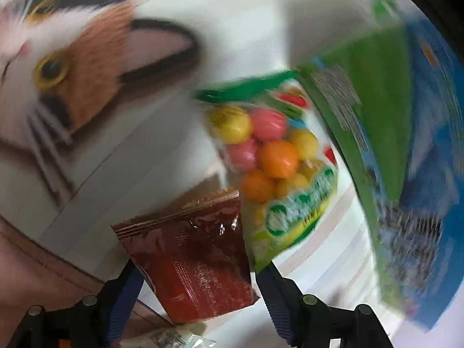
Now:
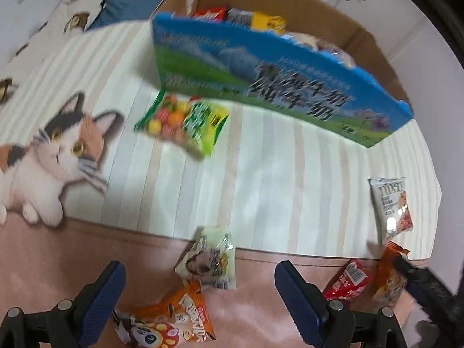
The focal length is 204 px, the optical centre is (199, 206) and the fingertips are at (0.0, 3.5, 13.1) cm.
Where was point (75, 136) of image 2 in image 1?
[66, 37]
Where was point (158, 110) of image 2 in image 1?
[266, 104]
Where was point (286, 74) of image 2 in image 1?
[428, 245]
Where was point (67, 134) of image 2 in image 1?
[57, 21]
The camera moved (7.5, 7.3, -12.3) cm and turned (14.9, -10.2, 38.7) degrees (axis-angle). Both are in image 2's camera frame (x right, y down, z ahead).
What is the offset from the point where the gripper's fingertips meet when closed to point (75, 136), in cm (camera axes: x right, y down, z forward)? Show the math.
Match in image 1: (66, 37)
Lens distortion: too large to triangulate
Depth by eye ≈ 20.3 cm
Right of the camera ≈ -15.1 cm
Down from the camera ≈ -8.4 cm
Offset = (right, down, depth) − fingertips = (-15.1, -8.4, 20.3) − (0.0, 3.5, 13.1) = (-15.1, -11.9, 7.2) cm
If I closed now, would that point be between the fingertips? no
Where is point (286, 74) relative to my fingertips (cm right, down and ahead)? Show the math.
Match in image 1: (428, 245)
Lens distortion: too large to triangulate
Depth by eye ≈ 16.6 cm
Right of the camera ≈ 9.0 cm
Down from the camera ≈ -13.7 cm
Offset = (right, down, depth) − fingertips = (9.0, -13.7, 16.6) − (0.0, 3.5, 13.1) = (9.0, -17.2, 3.5) cm
If I closed now, would that point be between the fingertips? no
